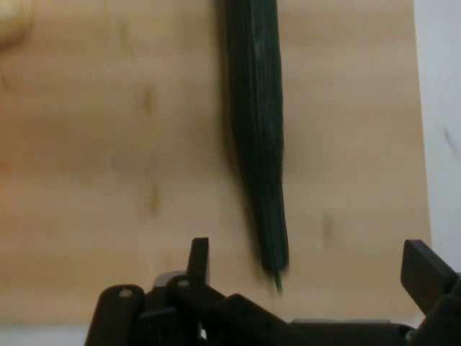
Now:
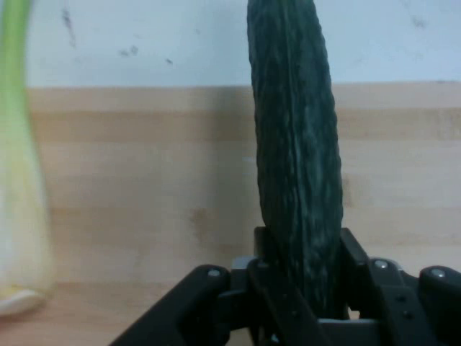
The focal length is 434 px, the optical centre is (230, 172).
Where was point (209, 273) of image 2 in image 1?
on the gripper
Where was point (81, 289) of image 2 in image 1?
[53, 23]
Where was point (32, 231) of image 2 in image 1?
out of view
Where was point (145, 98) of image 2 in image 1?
out of view
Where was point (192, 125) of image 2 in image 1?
out of view
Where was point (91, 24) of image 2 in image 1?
out of view
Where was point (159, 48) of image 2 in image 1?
out of view
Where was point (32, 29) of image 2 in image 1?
out of view
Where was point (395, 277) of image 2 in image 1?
on the gripper
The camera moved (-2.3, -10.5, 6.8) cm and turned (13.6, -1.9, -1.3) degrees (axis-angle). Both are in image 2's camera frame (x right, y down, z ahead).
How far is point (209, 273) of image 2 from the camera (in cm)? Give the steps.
In image 1: it moves with the camera, so can't triangulate
Depth ≈ 13.2 cm
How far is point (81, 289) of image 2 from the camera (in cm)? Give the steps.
In image 1: (53, 23)
Lens distortion: small
Without the rotation = (53, 23) rotated by (-13.6, 1.9, 1.3) degrees = (80, 129)
Disparity in y = 129 - 289 = -160 px
Pixels from centre = 129 - 172 = -43 px
Depth = (focal length * move down - pixels from centre * move ahead) / disparity = (434 * (-10.5) - (-43) * 6.8) / (-160) = (-4557 - (-292.4)) / (-160) = -4264.6 / (-160) = 26.7 cm
